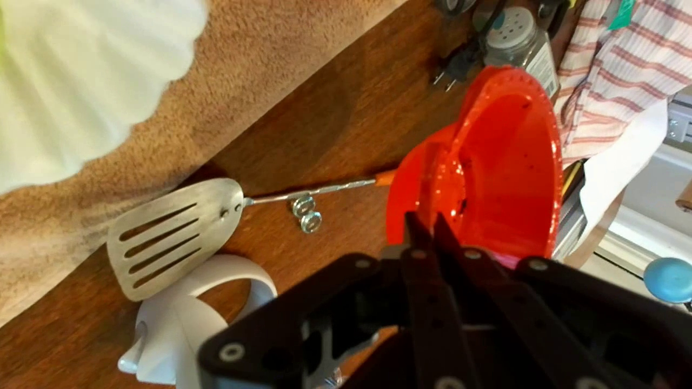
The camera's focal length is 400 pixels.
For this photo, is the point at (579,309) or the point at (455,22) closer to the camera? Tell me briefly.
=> Should be the point at (579,309).
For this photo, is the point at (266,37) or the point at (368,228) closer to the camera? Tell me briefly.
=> Should be the point at (266,37).
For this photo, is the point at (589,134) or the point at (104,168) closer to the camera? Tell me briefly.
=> Should be the point at (104,168).
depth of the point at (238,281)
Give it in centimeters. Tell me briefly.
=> 31.2 centimetres.
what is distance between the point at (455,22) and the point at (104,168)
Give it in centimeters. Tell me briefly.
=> Around 26.9 centimetres.
